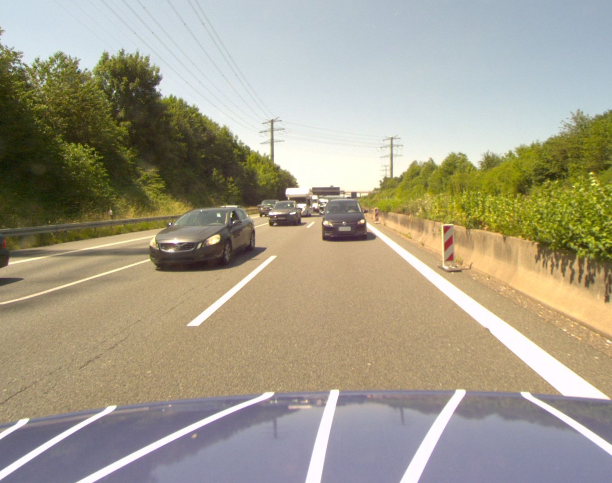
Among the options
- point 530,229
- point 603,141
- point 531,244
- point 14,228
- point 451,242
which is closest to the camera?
point 531,244

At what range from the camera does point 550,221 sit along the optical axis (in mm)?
4780

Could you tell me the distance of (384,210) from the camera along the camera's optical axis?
865 inches

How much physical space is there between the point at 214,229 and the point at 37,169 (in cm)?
2235

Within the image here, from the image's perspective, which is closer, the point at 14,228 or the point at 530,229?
the point at 530,229

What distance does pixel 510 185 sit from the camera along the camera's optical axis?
2161 inches

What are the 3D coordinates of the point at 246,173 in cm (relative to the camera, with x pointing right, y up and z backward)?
(-1064, 1272, -6879)

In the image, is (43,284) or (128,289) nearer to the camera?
(128,289)

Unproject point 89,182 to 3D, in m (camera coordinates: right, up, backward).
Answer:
(-13.58, 3.89, -24.62)

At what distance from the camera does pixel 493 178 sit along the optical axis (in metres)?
61.4

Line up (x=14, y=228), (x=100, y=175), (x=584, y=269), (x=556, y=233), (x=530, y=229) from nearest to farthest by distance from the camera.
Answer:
(x=584, y=269)
(x=556, y=233)
(x=530, y=229)
(x=14, y=228)
(x=100, y=175)

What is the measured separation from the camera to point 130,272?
9.81 meters

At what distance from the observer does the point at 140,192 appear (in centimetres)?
3401

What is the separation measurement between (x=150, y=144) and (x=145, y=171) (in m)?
9.91

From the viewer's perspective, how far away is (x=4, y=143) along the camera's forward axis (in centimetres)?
2257

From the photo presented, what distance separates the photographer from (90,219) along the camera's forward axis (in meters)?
24.5

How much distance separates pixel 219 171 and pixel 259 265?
174 feet

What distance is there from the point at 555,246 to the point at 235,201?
5745 cm

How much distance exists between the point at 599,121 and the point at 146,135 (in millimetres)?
50026

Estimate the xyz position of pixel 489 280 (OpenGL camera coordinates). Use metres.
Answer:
(3.44, -0.71, -6.77)

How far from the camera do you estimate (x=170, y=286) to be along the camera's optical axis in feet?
26.2

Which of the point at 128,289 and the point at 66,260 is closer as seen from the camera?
the point at 128,289

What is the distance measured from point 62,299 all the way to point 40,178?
67.2 ft
